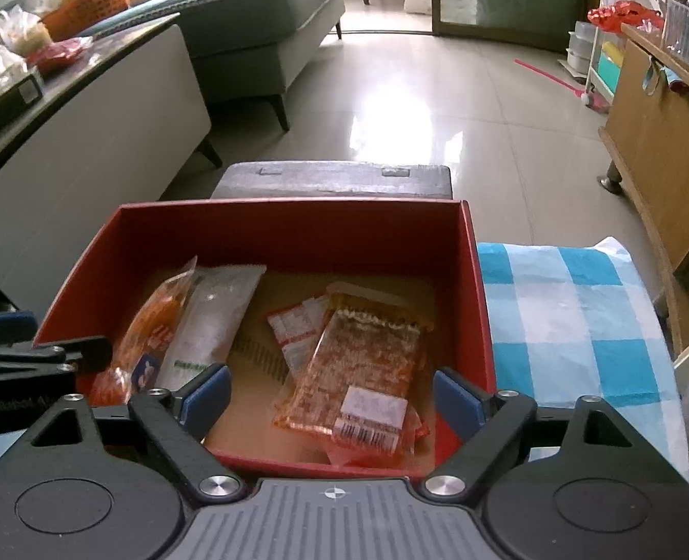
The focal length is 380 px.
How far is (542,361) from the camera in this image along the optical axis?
23.5cm

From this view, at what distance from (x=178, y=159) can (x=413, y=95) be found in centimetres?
70.8

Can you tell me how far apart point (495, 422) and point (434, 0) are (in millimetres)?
1787

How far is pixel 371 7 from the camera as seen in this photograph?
188.4 centimetres

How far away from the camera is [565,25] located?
4.046 ft

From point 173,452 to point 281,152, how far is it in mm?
896

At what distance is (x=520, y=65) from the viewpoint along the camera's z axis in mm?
1189

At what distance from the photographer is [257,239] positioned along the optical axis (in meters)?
0.285

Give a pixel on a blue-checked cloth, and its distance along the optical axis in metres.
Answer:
[566, 307], 0.261 metres

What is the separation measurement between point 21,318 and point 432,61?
4.669ft

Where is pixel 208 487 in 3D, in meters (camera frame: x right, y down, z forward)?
(-0.023, 0.035, 0.055)

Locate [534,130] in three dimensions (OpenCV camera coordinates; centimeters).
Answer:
(51.6, -40.6, 88.7)

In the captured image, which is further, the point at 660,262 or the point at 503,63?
the point at 503,63

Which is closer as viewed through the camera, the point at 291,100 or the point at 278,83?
the point at 278,83

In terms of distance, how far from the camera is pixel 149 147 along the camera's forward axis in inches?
23.46

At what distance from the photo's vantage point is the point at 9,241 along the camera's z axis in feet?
1.099

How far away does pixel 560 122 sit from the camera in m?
0.908

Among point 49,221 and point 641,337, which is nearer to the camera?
point 641,337
